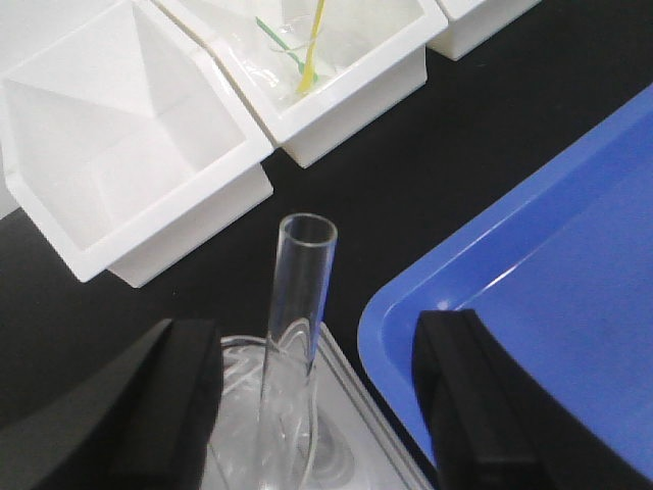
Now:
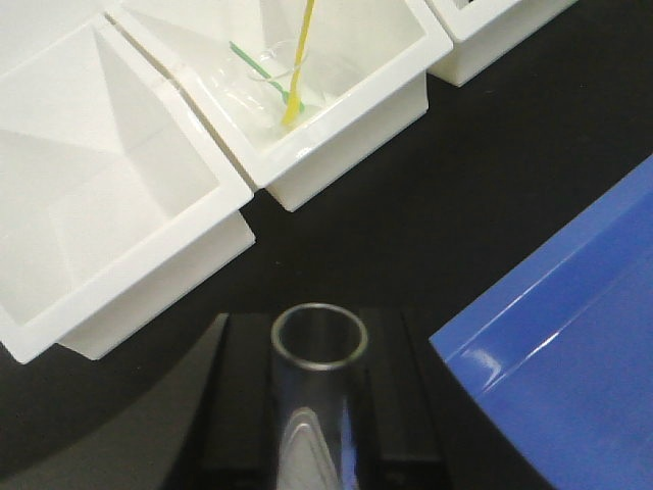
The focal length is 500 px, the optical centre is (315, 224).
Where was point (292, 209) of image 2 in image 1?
[305, 166]
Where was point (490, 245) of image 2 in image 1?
[471, 195]
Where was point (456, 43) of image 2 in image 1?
[451, 21]
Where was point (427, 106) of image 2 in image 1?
[426, 78]
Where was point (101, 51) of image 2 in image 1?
[138, 23]
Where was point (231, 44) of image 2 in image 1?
[256, 19]
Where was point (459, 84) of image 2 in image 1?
[455, 58]
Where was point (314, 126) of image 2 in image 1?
[326, 91]
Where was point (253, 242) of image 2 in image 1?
[271, 193]
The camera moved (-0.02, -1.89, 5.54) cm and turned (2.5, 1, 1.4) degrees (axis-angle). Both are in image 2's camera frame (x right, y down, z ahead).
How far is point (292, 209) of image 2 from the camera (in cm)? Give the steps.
In image 1: (305, 166)
Lens distortion: small
With the camera's turn undone = (305, 166) rotated by (-2.5, -1, -1.4) degrees = (295, 188)
Disparity in y = 188 - 209 = -21 px
Pixels from centre = 188 - 224 = -36 px
Depth = (focal length × move down - pixels from centre × move ahead) / disparity = (500 × (-1.89) - (-36) × 5.54) / (-21) = (-945 - (-199.44)) / (-21) = -745.56 / (-21) = 35.5 cm
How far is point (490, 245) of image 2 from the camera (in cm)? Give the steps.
In image 1: (471, 195)
Lens distortion: small
With the camera's turn undone = (471, 195) rotated by (-2.5, -1, -1.4) degrees = (461, 213)
Disparity in y = 213 - 245 = -32 px
Pixels from centre = 213 - 224 = -11 px
Depth = (focal length × move down - pixels from centre × move ahead) / disparity = (500 × (-1.89) - (-11) × 5.54) / (-32) = (-945 - (-60.94)) / (-32) = -884.06 / (-32) = 27.6 cm
